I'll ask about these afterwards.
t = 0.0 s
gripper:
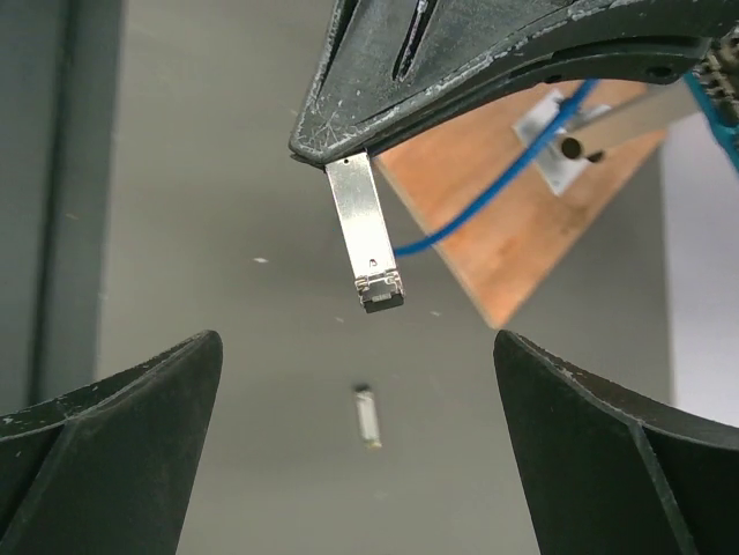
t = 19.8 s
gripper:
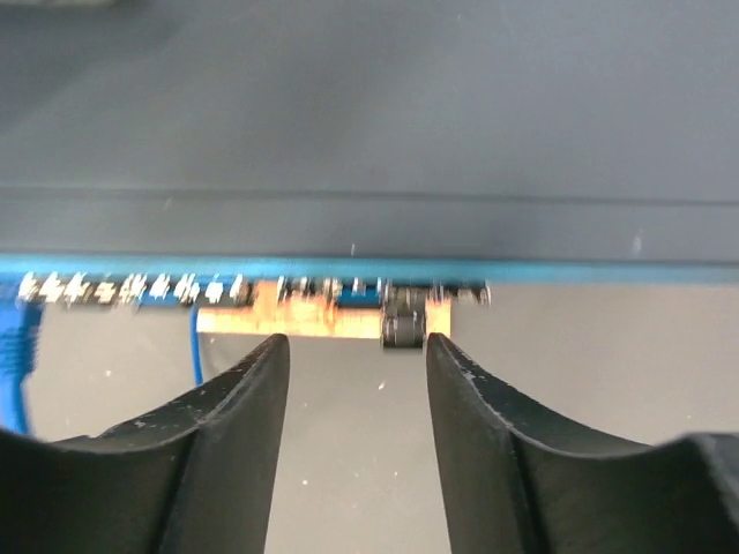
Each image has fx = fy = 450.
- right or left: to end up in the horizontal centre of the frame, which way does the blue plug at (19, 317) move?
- Right
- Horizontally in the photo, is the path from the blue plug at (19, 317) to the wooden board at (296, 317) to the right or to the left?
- Right
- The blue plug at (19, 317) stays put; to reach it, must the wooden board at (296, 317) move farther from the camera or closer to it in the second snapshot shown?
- Closer
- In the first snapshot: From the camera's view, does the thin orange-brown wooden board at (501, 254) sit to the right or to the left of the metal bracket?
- Right
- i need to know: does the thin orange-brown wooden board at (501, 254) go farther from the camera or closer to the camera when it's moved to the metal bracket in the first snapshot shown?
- Closer
